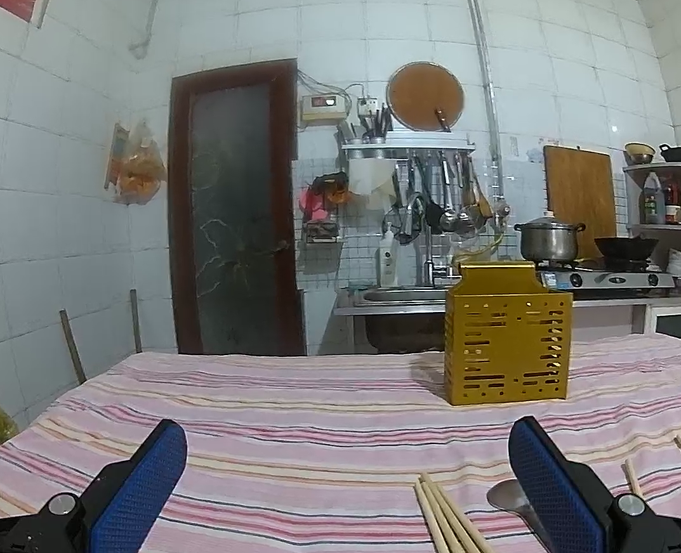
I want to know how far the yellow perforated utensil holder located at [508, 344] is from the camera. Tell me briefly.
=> It's roughly 0.42 meters from the lens.
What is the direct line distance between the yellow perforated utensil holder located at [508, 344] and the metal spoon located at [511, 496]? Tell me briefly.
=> It's about 0.21 meters.
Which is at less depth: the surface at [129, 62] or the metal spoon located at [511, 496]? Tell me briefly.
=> That would be the metal spoon located at [511, 496].
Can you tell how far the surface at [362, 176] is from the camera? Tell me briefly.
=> Approximately 1.58 meters.
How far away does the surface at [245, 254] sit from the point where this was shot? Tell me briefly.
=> Its depth is about 1.81 meters.
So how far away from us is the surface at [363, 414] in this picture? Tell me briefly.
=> The surface at [363, 414] sits about 0.41 meters away.
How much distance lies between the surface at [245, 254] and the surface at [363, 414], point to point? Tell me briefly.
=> I get 1.50 meters.
